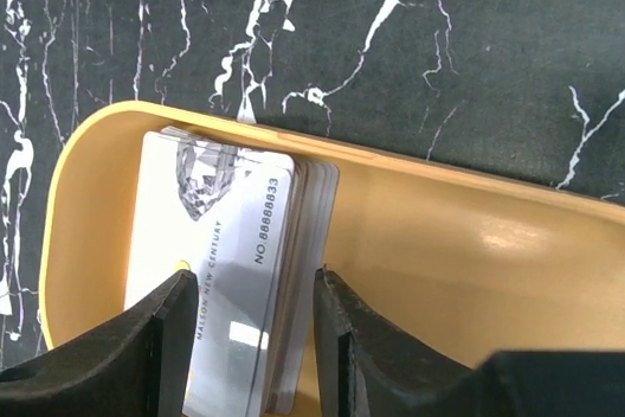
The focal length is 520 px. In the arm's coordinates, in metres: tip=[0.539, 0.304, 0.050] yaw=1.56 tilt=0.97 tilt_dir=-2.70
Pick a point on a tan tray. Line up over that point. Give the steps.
Tan tray: pixel (535, 250)
Going straight down, the gripper lands at: (252, 280)
Gap right in the picture ~ 0.073 m
Gap up in the picture ~ 0.010 m
Picture right, in the arm's axes = (cos(yaw), sin(yaw)) = (cos(1.56), sin(1.56)) = (0.011, 1.000)
Picture up, in the arm's axes = (-sin(yaw), cos(yaw)) = (-1.000, 0.011)
Move = gap right * picture right + gap up * picture up = 0.073 * (0.011, 1.000) + 0.010 * (-1.000, 0.011) = (-0.009, 0.073) m
Target = tip + move = (0.539, 0.304) + (-0.009, 0.073) = (0.530, 0.377) m
Length of the move = sqrt((-0.009)**2 + 0.073**2) = 0.074 m
Already lined up (within 0.02 m)? 0.074 >= 0.02, so no
